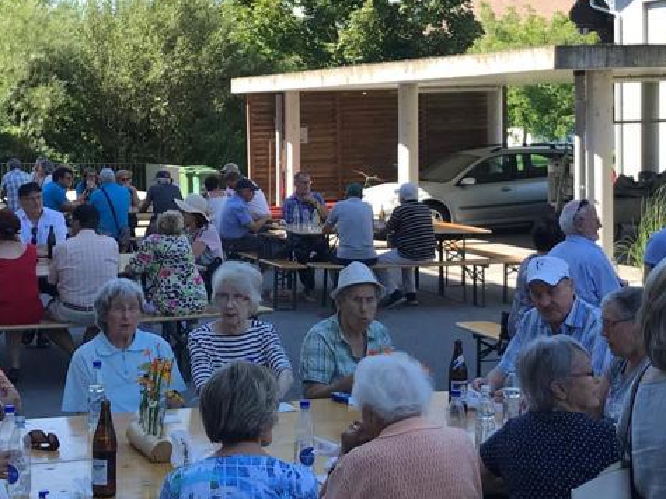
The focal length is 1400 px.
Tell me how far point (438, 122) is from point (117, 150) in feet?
37.3

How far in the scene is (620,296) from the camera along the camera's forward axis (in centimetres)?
553

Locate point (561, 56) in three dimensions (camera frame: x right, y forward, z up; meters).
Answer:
(2.58, 16.13, 2.18)

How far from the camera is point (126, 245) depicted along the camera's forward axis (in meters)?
15.0

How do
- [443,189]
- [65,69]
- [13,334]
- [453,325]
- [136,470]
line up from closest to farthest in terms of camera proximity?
[136,470] < [13,334] < [453,325] < [443,189] < [65,69]

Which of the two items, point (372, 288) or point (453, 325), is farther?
point (453, 325)

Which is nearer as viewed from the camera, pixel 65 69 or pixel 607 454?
pixel 607 454

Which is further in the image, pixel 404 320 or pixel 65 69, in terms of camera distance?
pixel 65 69

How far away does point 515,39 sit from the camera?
53.5 metres

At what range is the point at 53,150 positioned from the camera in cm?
3449

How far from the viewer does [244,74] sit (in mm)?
35559

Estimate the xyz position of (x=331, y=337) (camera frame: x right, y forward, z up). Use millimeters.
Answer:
(-7, 6282, -394)

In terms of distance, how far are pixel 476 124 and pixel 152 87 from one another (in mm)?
10902

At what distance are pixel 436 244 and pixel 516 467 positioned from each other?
1122cm

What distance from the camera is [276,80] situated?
2405 cm

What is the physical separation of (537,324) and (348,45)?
30.2 m

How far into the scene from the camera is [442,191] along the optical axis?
21.2m

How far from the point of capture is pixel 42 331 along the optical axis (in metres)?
11.2

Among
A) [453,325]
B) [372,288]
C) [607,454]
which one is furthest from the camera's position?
[453,325]

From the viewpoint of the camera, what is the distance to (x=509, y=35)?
179ft

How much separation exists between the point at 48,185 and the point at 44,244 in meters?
5.33

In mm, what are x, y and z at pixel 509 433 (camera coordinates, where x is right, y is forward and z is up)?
(536, 4273, -561)

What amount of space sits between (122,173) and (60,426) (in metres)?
12.6
